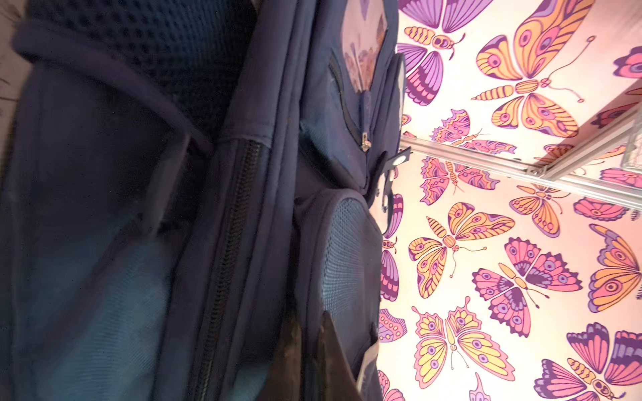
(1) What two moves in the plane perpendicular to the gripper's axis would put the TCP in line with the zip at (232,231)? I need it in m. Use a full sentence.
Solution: To center the zip at (232,231) on the tool axis, the gripper moves 0.027 metres to the left and 0.040 metres up.
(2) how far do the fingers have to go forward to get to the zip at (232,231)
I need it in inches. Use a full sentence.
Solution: The along-axis distance from the fingertips to the zip at (232,231) works out to 0.3 inches.
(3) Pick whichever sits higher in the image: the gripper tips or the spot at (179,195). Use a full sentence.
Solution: In the image, the spot at (179,195) appears higher than the gripper tips.
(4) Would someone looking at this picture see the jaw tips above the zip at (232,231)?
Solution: No.
